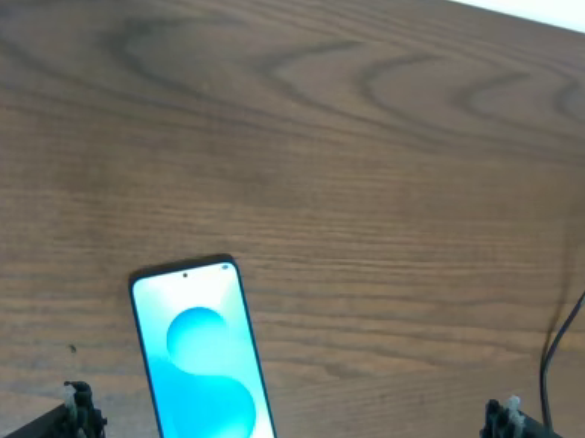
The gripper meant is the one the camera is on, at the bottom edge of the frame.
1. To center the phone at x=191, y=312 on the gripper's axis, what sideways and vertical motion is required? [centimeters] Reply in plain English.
Move 7.0 cm to the left and 10.1 cm down.
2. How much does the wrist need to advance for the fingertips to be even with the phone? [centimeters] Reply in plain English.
Approximately 20.7 cm.
